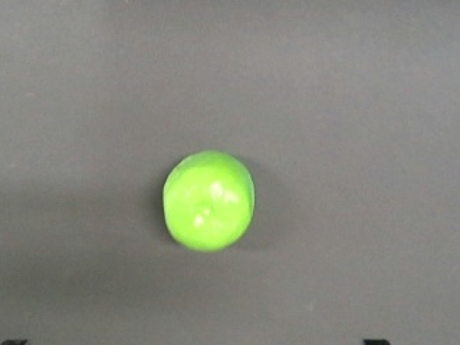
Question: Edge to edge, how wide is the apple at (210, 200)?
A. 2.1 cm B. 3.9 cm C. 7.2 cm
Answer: C.

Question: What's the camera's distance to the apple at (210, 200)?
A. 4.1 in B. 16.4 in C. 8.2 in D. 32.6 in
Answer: B.

